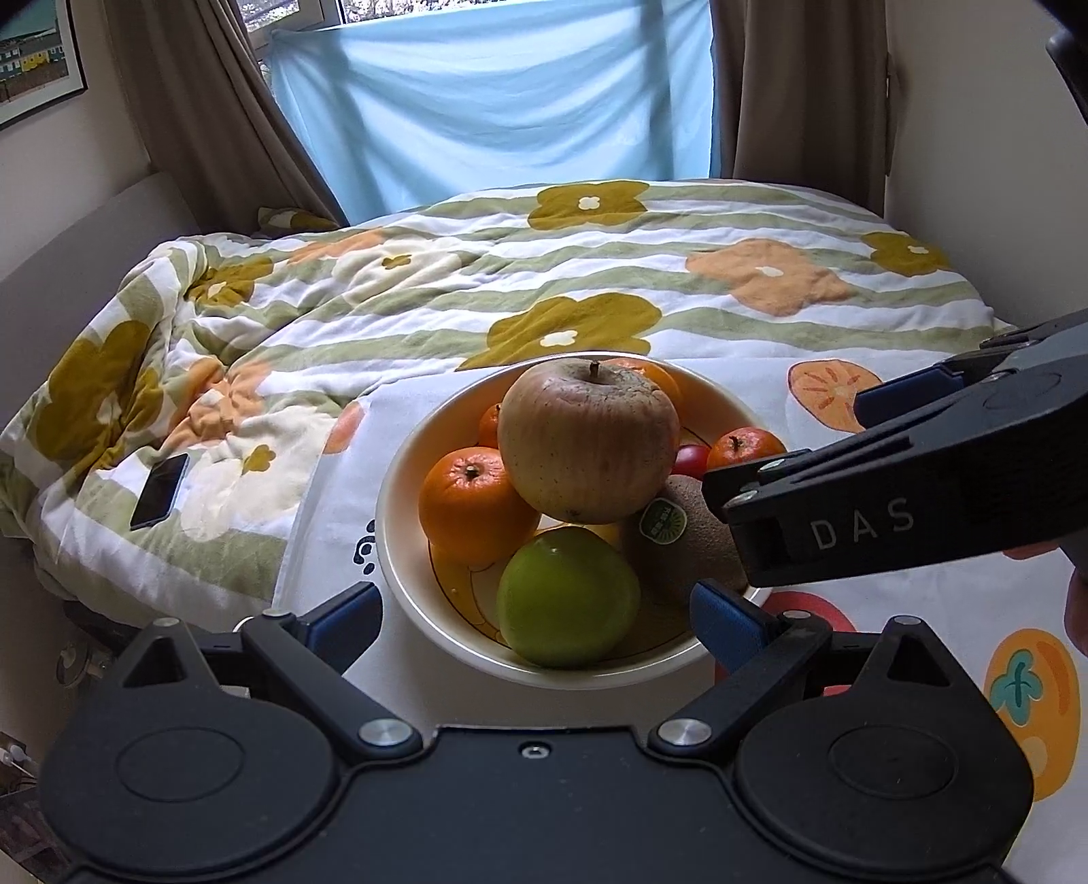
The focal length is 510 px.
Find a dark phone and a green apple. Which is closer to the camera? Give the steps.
Dark phone: at (160, 489), depth ~ 60.0 cm
Green apple: at (568, 593), depth ~ 17.8 cm
Comparison: 17.8 < 60.0
Answer: green apple
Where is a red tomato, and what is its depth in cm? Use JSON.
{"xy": [693, 455], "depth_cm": 24.0}
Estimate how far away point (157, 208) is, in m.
1.003
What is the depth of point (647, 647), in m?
0.188
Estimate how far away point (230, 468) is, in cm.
62.3
